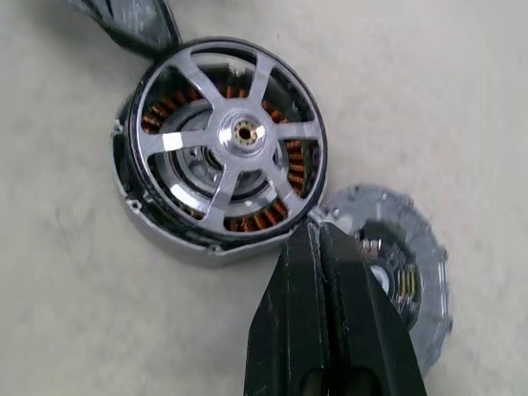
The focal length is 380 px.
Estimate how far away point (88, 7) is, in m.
0.118
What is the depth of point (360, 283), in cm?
7.0
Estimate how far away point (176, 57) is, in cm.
13.1
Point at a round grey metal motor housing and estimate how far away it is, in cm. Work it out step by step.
Position in the image: (401, 252)
Edge pixels: (357, 185), (447, 334)
Span in pixels = sqrt((447 - 357)^2 + (334 - 185)^2) = 174 px
True span ≈ 6.0 cm
Depth = focal length * true span / span in pixels = 380 * 6.0 / 174 = 13.1 cm
